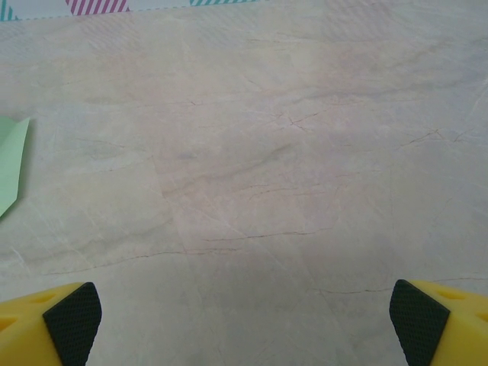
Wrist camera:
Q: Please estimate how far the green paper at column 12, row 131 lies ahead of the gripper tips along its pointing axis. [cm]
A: 18.5
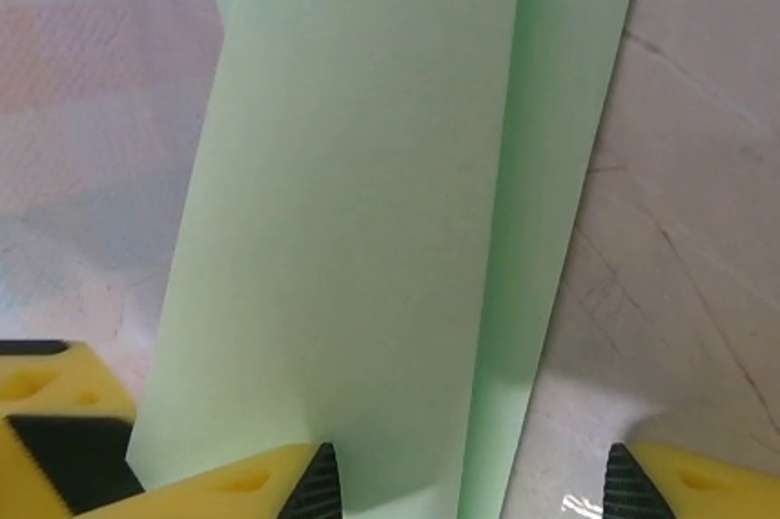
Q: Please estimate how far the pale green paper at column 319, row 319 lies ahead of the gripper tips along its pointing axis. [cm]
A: 1.0
